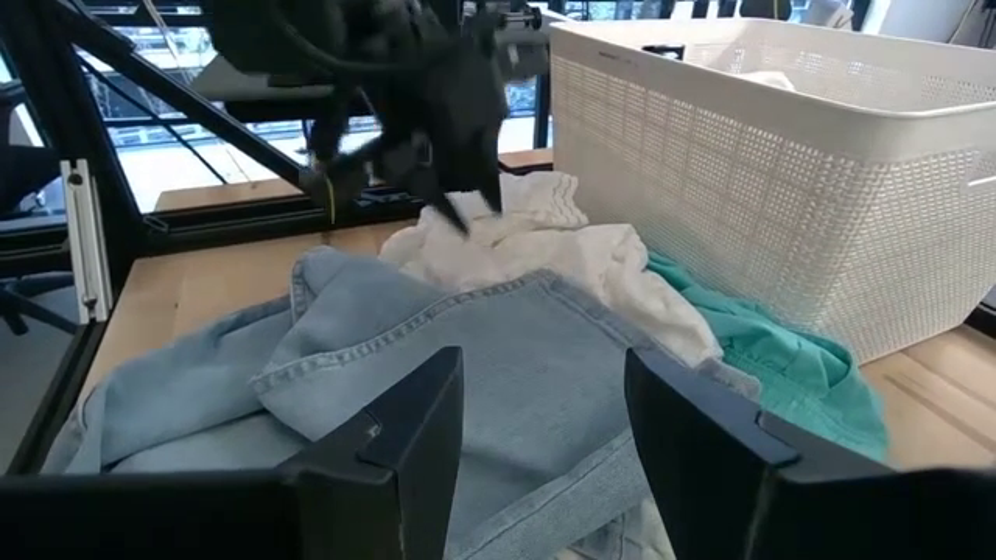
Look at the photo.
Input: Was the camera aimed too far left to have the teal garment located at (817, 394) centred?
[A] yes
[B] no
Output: A
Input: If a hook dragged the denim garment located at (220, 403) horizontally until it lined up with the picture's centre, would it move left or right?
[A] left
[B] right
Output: B
